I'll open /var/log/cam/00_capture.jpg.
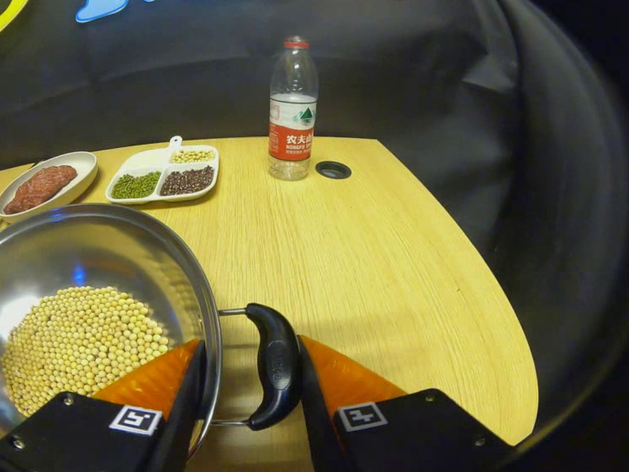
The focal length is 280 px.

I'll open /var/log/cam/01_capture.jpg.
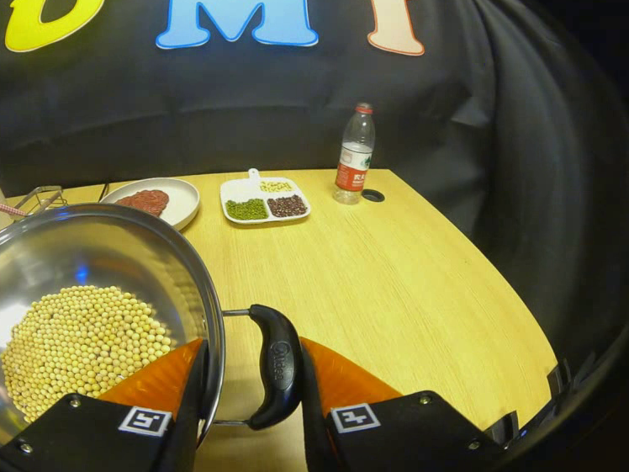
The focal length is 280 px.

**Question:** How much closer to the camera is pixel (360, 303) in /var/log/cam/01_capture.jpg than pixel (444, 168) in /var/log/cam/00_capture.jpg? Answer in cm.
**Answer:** 21.7 cm

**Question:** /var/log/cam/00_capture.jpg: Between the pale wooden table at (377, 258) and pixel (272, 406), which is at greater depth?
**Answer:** The pale wooden table at (377, 258)

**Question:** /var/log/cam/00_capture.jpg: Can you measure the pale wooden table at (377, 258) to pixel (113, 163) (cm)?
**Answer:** Approximately 46.5 cm

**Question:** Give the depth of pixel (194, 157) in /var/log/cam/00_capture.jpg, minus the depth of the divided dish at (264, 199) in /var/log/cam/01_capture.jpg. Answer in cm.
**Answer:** -12.3 cm

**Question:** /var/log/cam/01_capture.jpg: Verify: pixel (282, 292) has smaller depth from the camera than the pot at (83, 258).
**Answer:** No

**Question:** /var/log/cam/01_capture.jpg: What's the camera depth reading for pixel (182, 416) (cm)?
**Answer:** Approximately 6.1 cm

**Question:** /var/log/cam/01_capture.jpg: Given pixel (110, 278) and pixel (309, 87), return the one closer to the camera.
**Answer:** Pixel (110, 278)

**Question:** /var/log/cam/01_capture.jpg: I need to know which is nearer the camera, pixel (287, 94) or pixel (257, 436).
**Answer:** Pixel (257, 436)

